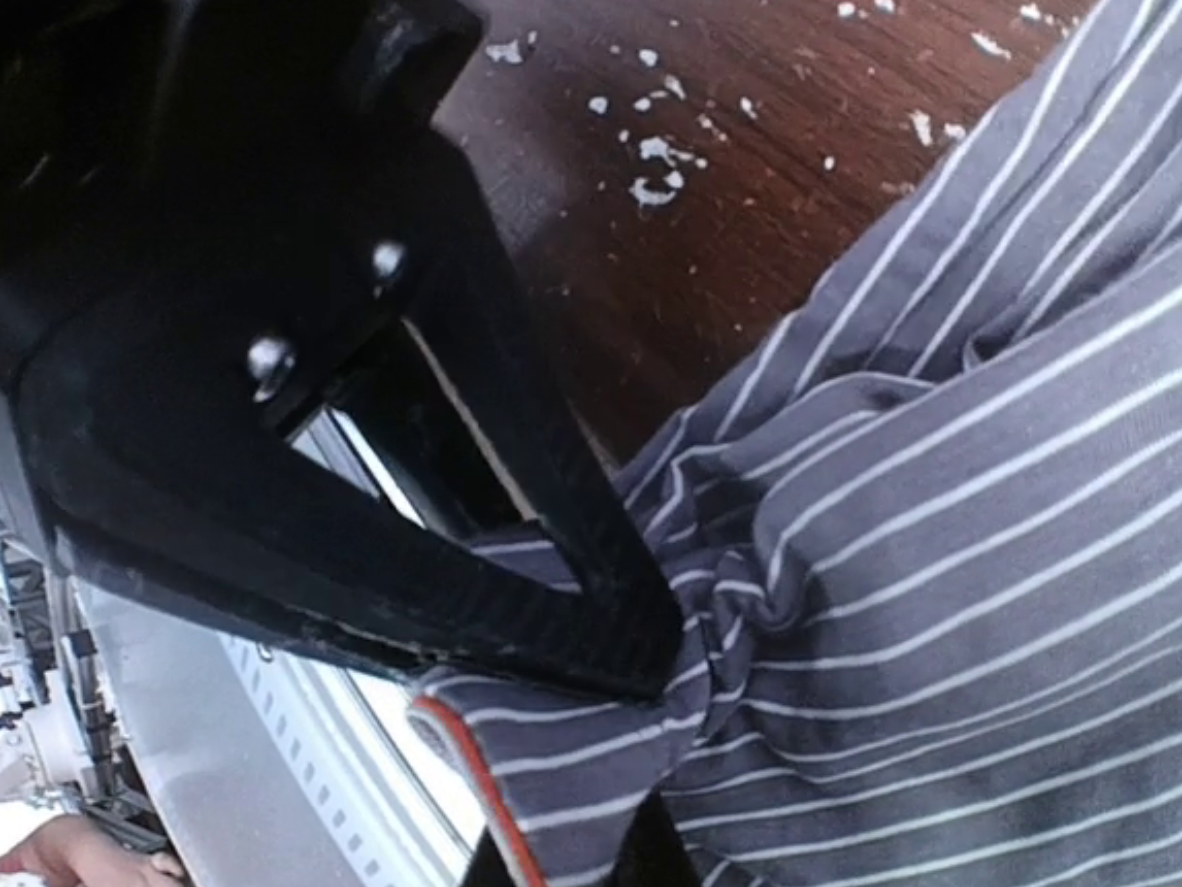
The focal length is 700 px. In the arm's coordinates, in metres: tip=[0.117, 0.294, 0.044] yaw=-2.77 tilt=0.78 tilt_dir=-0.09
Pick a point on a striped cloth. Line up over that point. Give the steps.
Striped cloth: at (929, 524)
Spot straight below the gripper: (703, 698)
Offset right in the picture ≈ 0.039 m
Offset up in the picture ≈ 0.040 m
Picture right, in the arm's axes = (cos(yaw), sin(yaw)) = (cos(-2.77), sin(-2.77)) = (-0.932, -0.363)
Picture up, in the arm's axes = (-sin(yaw), cos(yaw)) = (0.363, -0.932)
Move = offset right * picture right + offset up * picture up = 0.039 * (-0.932, -0.363) + 0.040 * (0.363, -0.932) = (-0.022, -0.051) m
New position = tip + move = (0.117, 0.294) + (-0.022, -0.051) = (0.095, 0.243) m
Distance to move = sqrt((-0.022)^2 + (-0.051)^2) = 0.056 m
Lined up already (within 0.02 m)? 0.056 >= 0.02, so no
